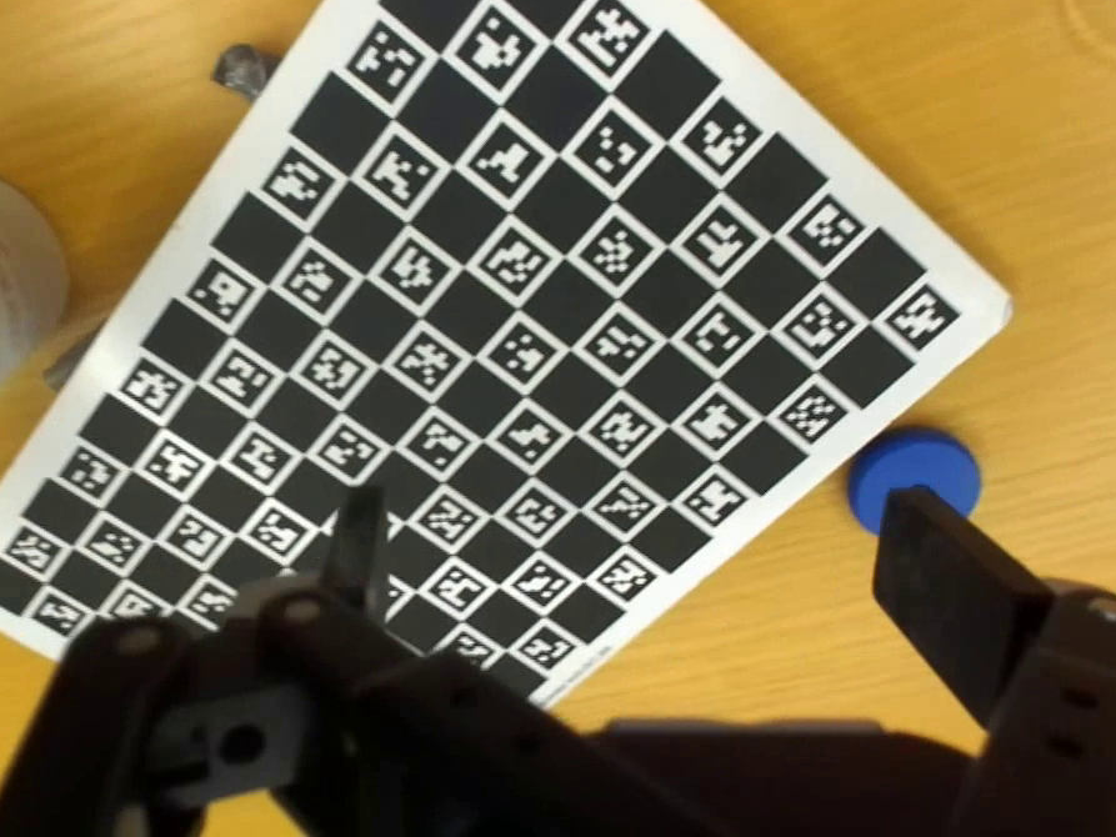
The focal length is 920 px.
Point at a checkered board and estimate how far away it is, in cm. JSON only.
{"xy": [545, 291], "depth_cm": 26.0}
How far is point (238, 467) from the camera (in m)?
0.291
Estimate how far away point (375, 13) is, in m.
0.228
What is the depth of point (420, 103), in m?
0.238
